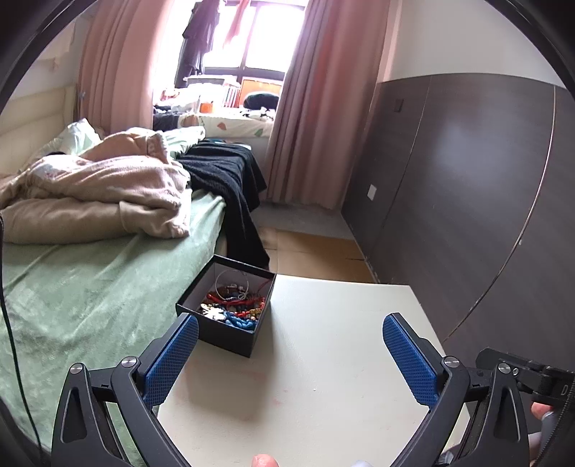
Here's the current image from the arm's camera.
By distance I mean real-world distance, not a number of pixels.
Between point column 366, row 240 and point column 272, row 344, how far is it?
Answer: 47.4 inches
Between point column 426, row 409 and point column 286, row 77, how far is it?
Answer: 65.4 inches
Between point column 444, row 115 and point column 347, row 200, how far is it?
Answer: 43.0 inches
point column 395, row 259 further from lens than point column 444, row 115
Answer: yes
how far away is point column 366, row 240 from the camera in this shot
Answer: 53.3 inches
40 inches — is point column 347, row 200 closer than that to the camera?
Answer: no
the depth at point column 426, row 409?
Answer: 8.2 inches
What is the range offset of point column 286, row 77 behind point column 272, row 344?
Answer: 33.4 inches
